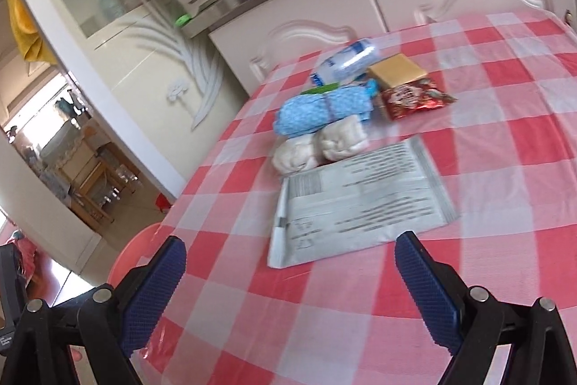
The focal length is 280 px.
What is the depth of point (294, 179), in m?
0.248
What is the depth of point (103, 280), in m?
1.485
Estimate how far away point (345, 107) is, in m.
0.265
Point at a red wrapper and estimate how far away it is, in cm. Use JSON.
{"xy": [404, 100], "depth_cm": 26.2}
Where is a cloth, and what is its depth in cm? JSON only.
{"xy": [302, 114], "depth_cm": 27.3}
